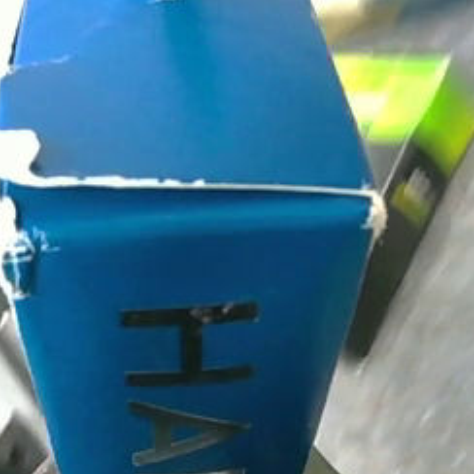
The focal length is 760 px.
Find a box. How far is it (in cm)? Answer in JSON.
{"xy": [199, 208], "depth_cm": 6.3}
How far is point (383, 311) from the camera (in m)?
0.47
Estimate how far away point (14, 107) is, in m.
0.07
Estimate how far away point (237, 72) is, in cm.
7.4
